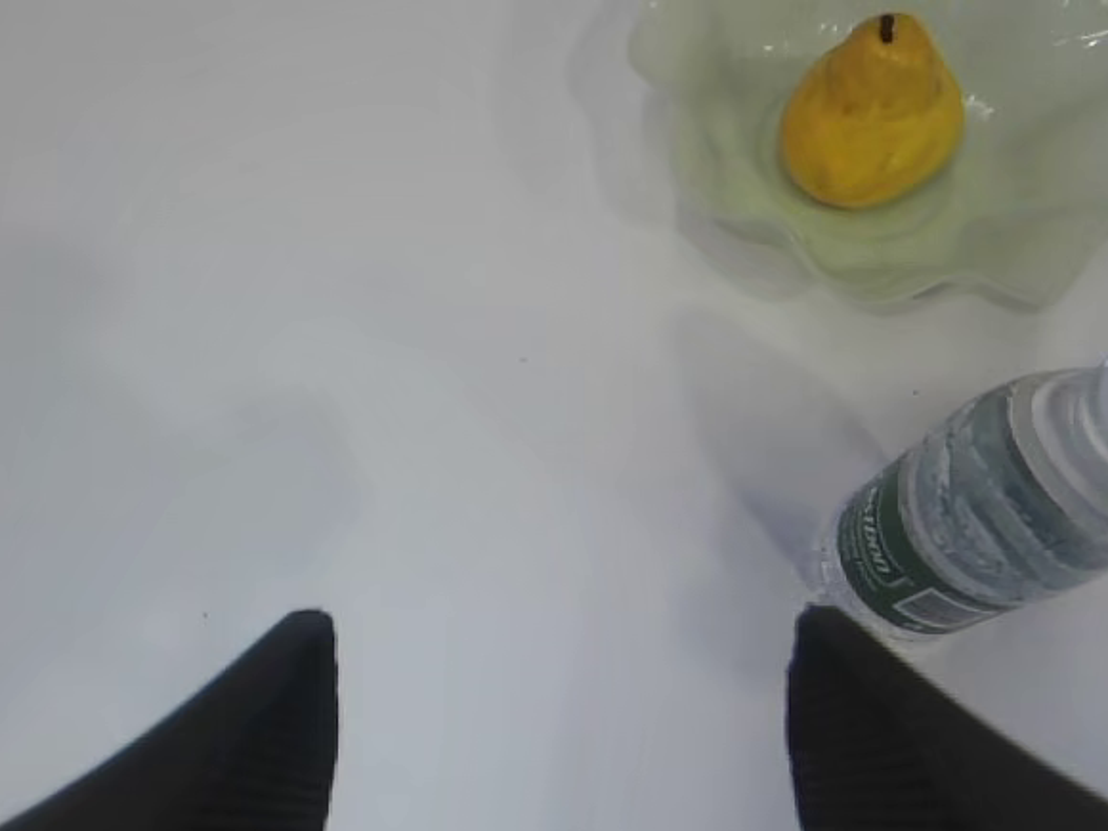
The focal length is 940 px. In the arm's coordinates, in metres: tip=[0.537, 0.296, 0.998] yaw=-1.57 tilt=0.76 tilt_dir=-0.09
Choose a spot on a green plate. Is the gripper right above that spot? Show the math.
Green plate: at (1044, 211)
Spot straight below the gripper: (497, 762)
Error right in the image ~ 0.230 m
Error up in the image ~ 0.231 m
Image right, in the arm's axes = (cos(yaw), sin(yaw)) = (cos(-1.57), sin(-1.57)) = (0.001, -1.000)
Image up, in the arm's axes = (-sin(yaw), cos(yaw)) = (1.000, 0.001)
Move = error right * image right + error up * image up = 0.230 * (0.001, -1.000) + 0.231 * (1.000, 0.001) = (0.231, -0.230) m
New position = tip + move = (0.537, 0.296) + (0.231, -0.230) = (0.768, 0.066) m
Length of the move = sqrt(0.231**2 + (-0.230)**2) = 0.326 m
Lined up (within 0.02 m)? 0.326 >= 0.02, so no
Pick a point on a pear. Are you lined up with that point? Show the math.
Pear: at (872, 111)
Spot straight below the gripper: (497, 762)
Error right in the image ~ 0.137 m
Error up in the image ~ 0.242 m
Image right, in the arm's axes = (cos(yaw), sin(yaw)) = (cos(-1.57), sin(-1.57)) = (0.001, -1.000)
Image up, in the arm's axes = (-sin(yaw), cos(yaw)) = (1.000, 0.001)
Move = error right * image right + error up * image up = 0.137 * (0.001, -1.000) + 0.242 * (1.000, 0.001) = (0.242, -0.137) m
New position = tip + move = (0.537, 0.296) + (0.242, -0.137) = (0.779, 0.159) m
Length of the move = sqrt(0.242**2 + (-0.137)**2) = 0.278 m
Lined up (within 0.02 m)? 0.278 >= 0.02, so no
